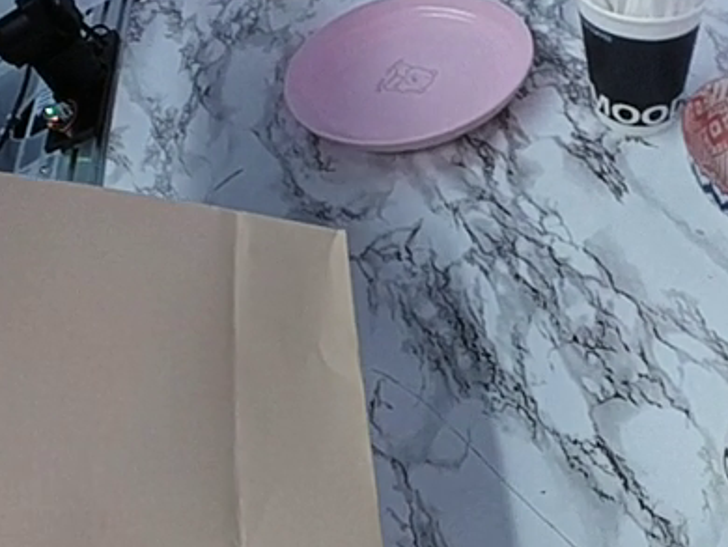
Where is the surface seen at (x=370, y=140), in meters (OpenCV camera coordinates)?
(0.004, -0.092, 0.442)

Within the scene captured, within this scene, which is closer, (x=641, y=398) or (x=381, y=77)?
(x=641, y=398)

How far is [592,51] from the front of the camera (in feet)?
1.263

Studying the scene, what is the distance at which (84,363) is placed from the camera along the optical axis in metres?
0.225

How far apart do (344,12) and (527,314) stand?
381 mm

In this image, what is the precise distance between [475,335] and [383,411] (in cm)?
6.9

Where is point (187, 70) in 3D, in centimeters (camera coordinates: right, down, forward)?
(-17.7, -20.6, 61.4)

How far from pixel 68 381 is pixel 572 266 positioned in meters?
0.286

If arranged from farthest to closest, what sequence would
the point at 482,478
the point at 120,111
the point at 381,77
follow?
the point at 120,111 > the point at 381,77 > the point at 482,478

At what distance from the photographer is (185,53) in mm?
636

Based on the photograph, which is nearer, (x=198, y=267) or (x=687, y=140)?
(x=198, y=267)

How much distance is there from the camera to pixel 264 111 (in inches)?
21.17

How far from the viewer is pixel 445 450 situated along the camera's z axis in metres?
0.333

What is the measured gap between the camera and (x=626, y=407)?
31.9cm

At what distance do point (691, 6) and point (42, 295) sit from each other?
14.40 inches

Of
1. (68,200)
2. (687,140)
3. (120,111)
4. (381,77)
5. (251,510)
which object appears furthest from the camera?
(120,111)

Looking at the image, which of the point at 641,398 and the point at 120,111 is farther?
the point at 120,111

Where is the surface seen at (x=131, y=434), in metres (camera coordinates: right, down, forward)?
(-0.085, 0.057, 0.218)

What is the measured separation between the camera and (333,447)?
0.829 feet

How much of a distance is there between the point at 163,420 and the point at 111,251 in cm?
7.7

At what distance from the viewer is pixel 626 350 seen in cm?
33.7

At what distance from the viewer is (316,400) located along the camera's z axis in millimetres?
262

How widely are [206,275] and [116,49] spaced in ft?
1.758
